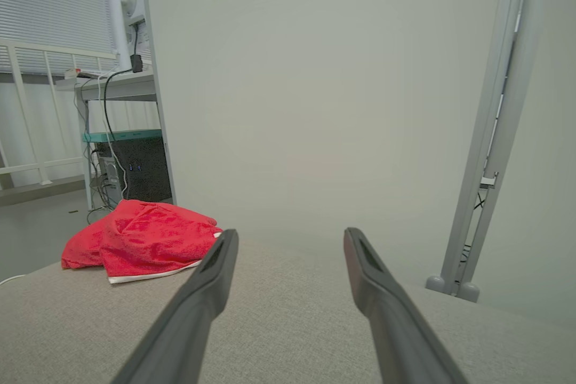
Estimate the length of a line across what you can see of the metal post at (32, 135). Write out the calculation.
Physical size: about 109.3 cm
Endpoints: (8, 45), (46, 184)
Apparent size = sqrt((46 - 8)^2 + (184 - 45)^2) = 144 px
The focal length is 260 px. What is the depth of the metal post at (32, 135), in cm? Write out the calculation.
Distance from the camera = focal length * physical size / apparent size = 260 * 109.3 / 144 = 197.3 cm
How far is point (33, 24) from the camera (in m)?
1.95
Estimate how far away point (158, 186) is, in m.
2.02
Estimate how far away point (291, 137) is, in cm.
73.7
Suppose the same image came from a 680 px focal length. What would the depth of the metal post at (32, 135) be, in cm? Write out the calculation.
Distance from the camera = focal length * physical size / apparent size = 680 * 109.3 / 144 = 516.1 cm
